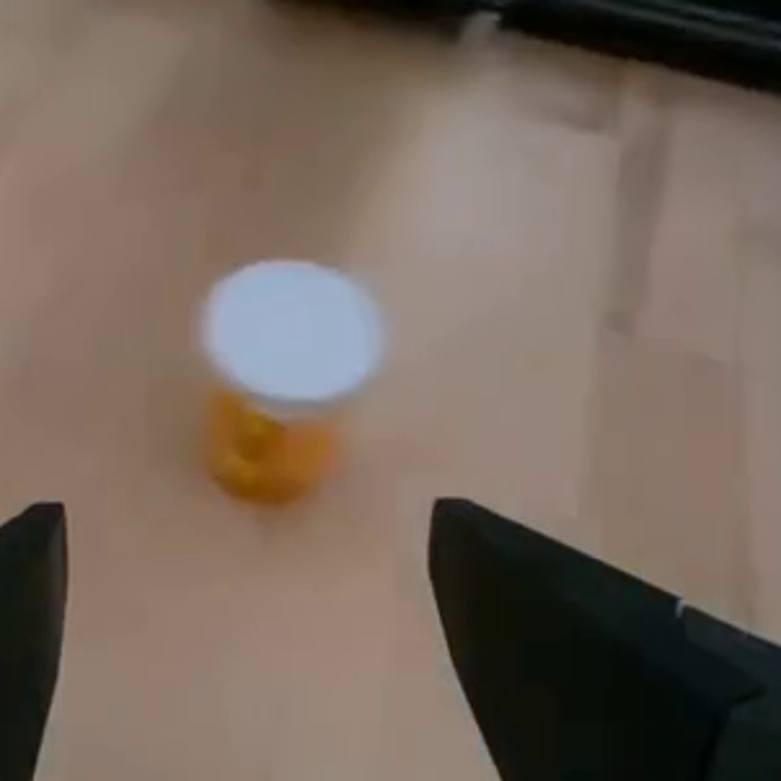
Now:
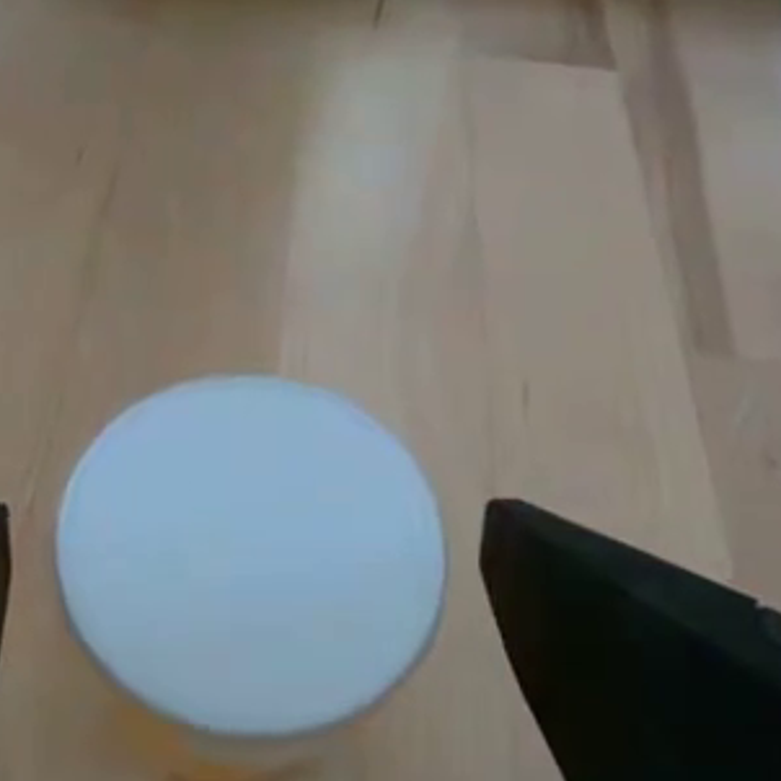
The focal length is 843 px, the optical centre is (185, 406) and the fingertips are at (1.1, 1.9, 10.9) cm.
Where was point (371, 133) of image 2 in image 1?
[433, 157]
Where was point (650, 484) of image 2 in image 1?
[550, 404]
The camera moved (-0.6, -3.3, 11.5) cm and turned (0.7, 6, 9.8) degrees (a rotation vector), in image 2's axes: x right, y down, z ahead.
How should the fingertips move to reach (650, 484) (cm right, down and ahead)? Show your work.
Match in image 1: (550, 404)
Lens distortion: small
Without the rotation = (550, 404) rotated by (-0.7, -6, -9.8) degrees = (445, 362)
Parallax in x = 445 - 650 = -205 px
Pixels from centre = 445 - 185 = 260 px
Depth = (focal length · move right - pixels from centre · move ahead) / parallax = (843 · (-0.6) - 260 · 11.5) / (-205) = (-505.8 - 2990) / (-205) = -3495.8 / (-205) = 17.1 cm
Right of the camera = (x - centre x) · depth / focal length = (650 - 185) · 17.1 / 843 = 9.4 cm
Down from the camera = (y - centre y) · depth / focal length = (484 - 406) · 17.1 / 843 = 1.6 cm
From the fingertips = (right, down, depth) - fingertips = (9.4, 1.6, 17.1) - (1.1, 1.9, 10.9) = (8.3, -0.3, 6.2) cm
Between the fingers? no
